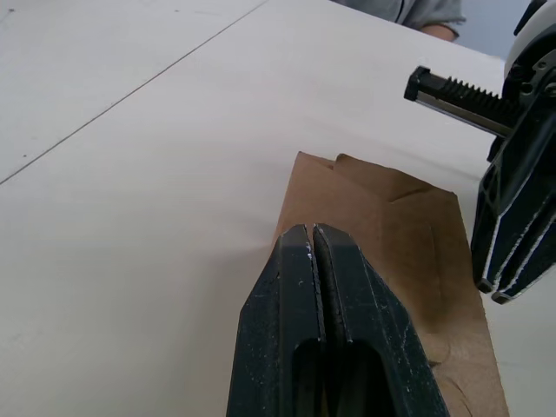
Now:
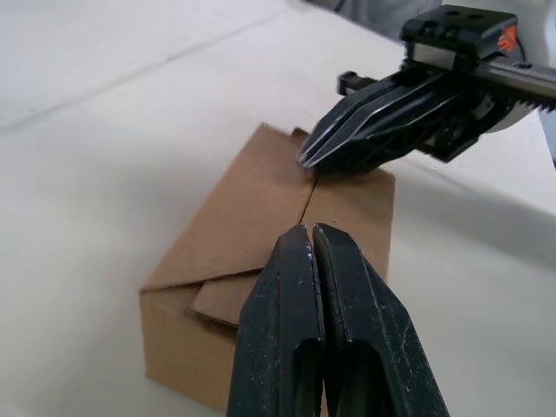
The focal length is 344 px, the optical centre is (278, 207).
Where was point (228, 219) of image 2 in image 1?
hidden
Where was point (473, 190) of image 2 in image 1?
hidden
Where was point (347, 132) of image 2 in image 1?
moved
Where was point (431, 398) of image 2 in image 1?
on the gripper
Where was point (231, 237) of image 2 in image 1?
hidden
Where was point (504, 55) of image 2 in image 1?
out of view
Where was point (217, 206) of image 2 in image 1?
hidden
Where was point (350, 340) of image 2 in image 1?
on the gripper
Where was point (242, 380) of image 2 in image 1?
on the gripper
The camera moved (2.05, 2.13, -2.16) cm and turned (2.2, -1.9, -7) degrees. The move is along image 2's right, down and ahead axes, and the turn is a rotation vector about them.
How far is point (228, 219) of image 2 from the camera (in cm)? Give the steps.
Match in image 1: hidden, so can't triangulate
Depth ≈ 11.1 cm
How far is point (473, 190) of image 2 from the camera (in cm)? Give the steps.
Match in image 1: hidden, so can't triangulate
Depth ≈ 28.8 cm
